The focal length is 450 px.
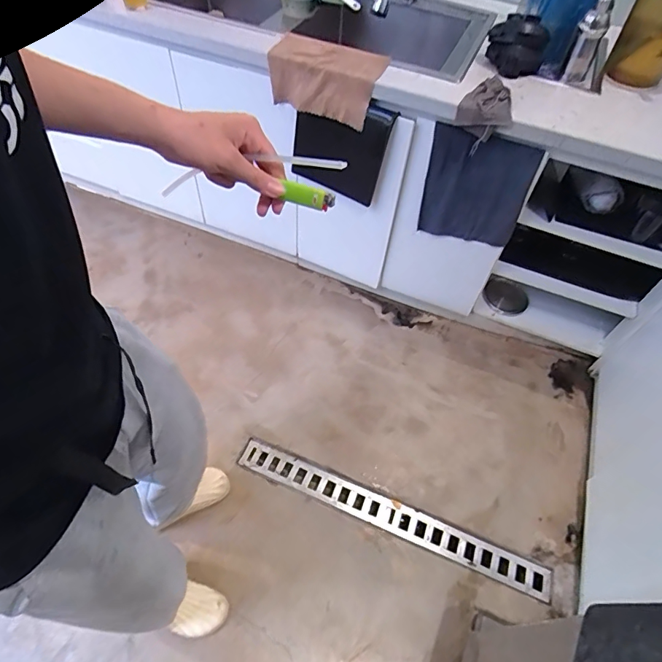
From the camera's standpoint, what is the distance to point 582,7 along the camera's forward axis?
1.325 metres

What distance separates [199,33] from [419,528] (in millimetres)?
1657

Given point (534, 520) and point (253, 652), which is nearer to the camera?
point (253, 652)

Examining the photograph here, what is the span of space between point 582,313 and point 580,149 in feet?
2.387

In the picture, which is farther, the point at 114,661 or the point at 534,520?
the point at 534,520

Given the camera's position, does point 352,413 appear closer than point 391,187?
No

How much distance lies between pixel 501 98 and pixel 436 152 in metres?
0.220

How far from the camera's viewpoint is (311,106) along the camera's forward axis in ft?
4.273

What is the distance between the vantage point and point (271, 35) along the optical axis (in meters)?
1.338

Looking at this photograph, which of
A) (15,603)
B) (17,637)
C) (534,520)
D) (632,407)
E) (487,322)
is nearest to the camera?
(15,603)

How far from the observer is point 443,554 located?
4.290 ft

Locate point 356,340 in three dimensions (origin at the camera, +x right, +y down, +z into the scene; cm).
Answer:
(9.8, 3.8, 174.5)

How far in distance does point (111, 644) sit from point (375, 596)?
0.686 metres

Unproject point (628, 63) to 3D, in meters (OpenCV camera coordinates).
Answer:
(1.163, -1.046, 1.756)

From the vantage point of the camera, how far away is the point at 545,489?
1447 millimetres

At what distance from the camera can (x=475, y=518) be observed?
1.370m

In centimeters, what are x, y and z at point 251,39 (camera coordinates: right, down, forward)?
(-24.1, -88.1, 135.7)

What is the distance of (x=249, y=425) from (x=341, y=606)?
60.0 cm

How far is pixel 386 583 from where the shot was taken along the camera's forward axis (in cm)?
125.3

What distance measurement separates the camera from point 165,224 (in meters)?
2.022

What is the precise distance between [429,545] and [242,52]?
158.3 cm

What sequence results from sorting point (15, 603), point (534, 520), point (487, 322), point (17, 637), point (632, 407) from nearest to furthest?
point (15, 603) → point (17, 637) → point (534, 520) → point (632, 407) → point (487, 322)

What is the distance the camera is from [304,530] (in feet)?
4.365
